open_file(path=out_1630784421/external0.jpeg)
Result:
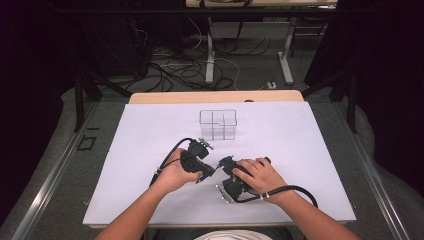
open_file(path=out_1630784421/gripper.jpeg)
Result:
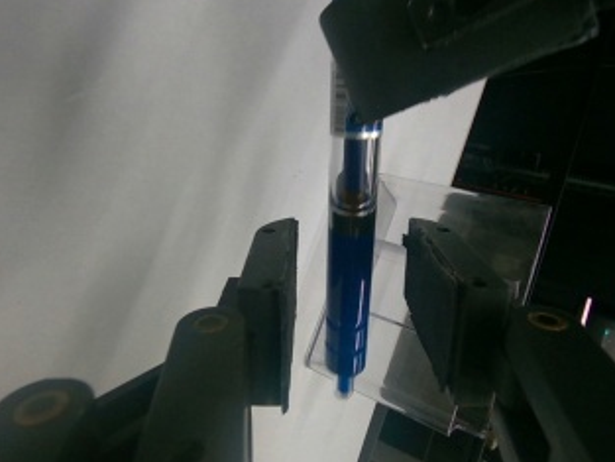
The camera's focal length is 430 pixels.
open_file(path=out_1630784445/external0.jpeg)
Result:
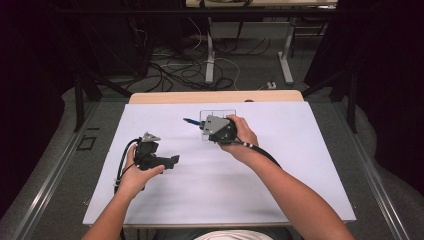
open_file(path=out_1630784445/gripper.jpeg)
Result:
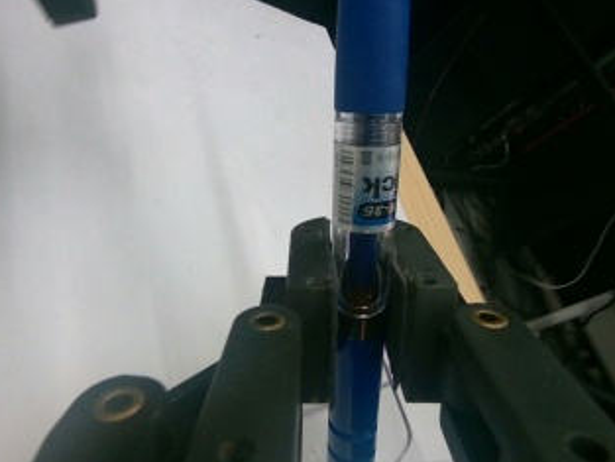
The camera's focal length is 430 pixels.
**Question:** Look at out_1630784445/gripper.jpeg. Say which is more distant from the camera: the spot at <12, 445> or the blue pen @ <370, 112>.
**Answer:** spot at <12, 445>

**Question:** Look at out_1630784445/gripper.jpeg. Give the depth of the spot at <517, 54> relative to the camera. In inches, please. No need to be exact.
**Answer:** 50

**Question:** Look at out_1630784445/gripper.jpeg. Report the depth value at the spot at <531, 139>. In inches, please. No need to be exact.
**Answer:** 68

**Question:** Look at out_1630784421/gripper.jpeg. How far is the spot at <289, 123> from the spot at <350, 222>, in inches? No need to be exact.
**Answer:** 4

